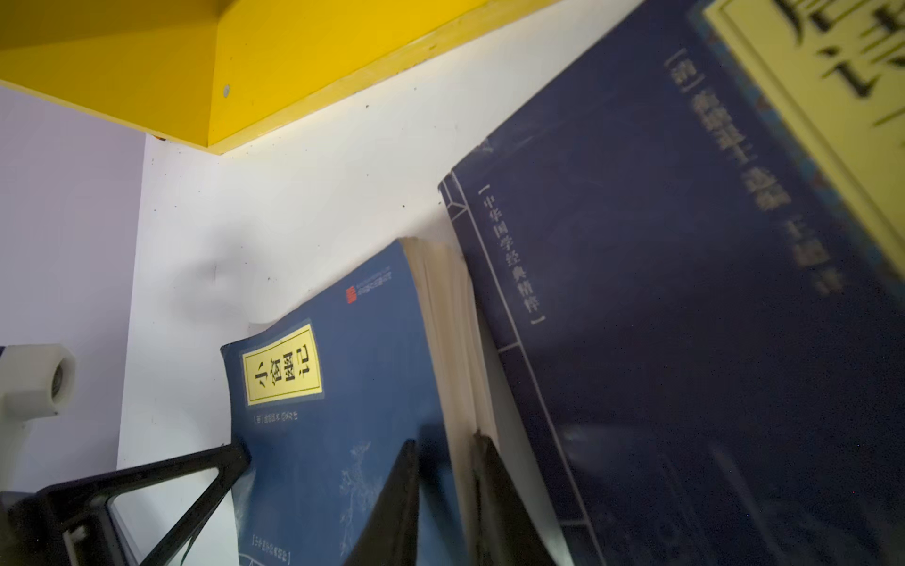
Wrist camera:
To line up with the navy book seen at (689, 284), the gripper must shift right.
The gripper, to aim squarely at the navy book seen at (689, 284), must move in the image up.
